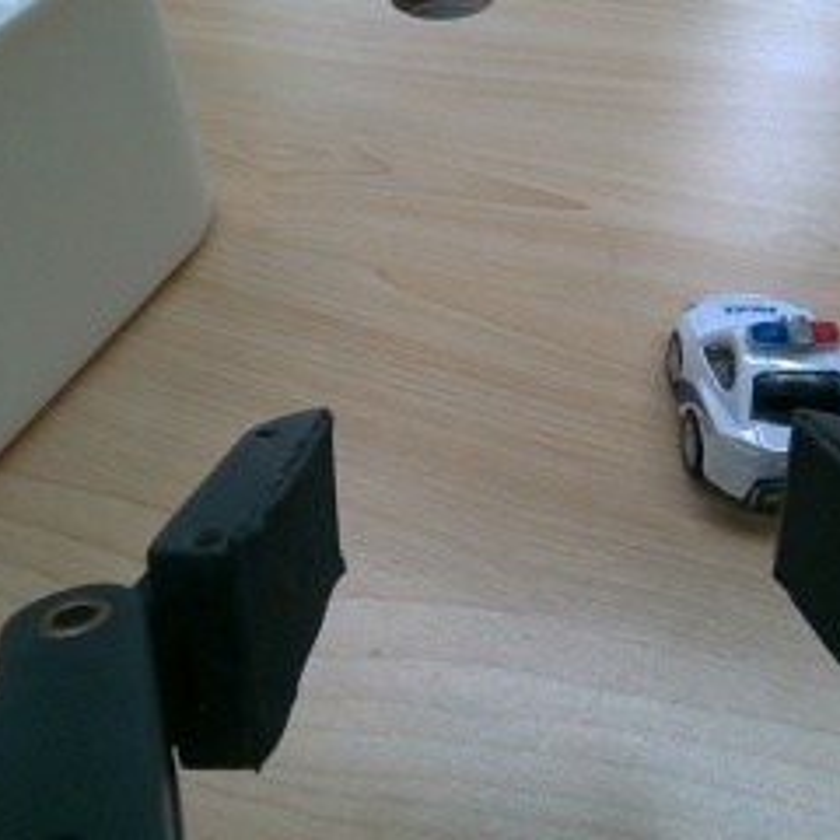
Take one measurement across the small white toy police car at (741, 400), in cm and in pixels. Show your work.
Real span ≈ 4.7 cm
Endpoints: (681, 452), (832, 322)
Span in the image = √((832 - 681)² + (452 - 322)²) = 199 px
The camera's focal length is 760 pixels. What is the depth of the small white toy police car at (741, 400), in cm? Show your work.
Depth = focal length · real span / span in the image = 760 · 4.7 / 199 = 17.9 cm
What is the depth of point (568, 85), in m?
0.30
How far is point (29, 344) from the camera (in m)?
0.19
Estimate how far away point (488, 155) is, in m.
0.28
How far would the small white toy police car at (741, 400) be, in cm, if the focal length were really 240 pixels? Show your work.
Depth = focal length · real span / span in the image = 240 · 4.7 / 199 = 5.7 cm
